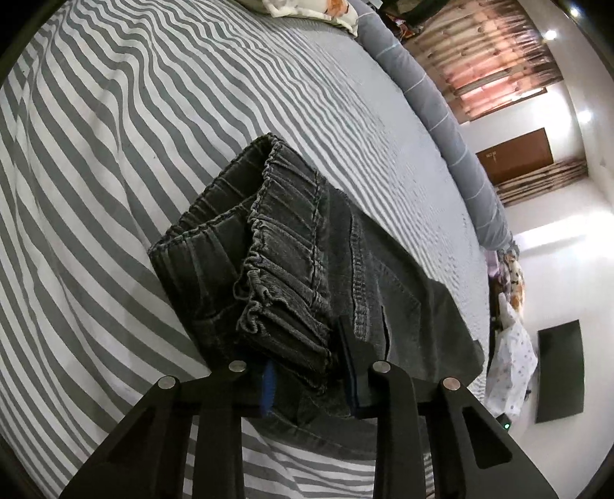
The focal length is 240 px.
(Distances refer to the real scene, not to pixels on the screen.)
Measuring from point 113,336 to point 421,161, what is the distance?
0.67m

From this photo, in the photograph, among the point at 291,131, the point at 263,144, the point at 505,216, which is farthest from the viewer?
the point at 505,216

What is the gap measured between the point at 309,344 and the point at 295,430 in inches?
4.06

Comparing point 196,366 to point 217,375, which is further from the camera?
point 196,366

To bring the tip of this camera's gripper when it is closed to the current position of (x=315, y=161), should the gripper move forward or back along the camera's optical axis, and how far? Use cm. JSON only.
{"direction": "forward", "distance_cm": 9.5}

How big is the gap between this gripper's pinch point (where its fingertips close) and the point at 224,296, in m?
0.05

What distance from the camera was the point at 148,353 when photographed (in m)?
0.09

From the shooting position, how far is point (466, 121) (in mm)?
2475

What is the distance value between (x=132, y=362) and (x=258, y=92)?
251 millimetres

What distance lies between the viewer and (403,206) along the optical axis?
1.148 feet

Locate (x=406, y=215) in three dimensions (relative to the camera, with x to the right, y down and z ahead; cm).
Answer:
(15.9, -7.1, 35.3)

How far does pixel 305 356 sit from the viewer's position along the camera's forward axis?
0.09m

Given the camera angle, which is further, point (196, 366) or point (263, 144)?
point (263, 144)

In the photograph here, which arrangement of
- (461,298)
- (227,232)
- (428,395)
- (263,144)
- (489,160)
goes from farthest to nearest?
1. (489,160)
2. (461,298)
3. (263,144)
4. (227,232)
5. (428,395)

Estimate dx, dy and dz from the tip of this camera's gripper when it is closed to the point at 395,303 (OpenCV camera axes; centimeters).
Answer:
(9.3, 1.3, 10.6)

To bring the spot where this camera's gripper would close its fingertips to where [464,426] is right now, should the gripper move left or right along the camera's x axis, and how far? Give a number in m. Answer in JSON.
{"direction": "right", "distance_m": 0.046}

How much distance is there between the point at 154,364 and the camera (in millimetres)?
94

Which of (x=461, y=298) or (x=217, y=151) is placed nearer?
(x=217, y=151)

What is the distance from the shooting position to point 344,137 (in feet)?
0.91

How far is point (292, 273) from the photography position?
4.15 inches

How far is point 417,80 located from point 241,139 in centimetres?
97.5

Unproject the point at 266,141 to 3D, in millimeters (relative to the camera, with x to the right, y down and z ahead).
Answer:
(-30, -84, 151)

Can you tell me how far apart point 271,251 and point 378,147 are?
0.33 meters

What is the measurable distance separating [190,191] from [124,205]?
0.05 metres

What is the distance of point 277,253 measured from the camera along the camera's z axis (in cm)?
10.6

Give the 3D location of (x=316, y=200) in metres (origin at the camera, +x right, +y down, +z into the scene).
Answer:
(0.005, -0.035, 0.138)

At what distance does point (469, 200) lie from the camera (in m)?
0.97
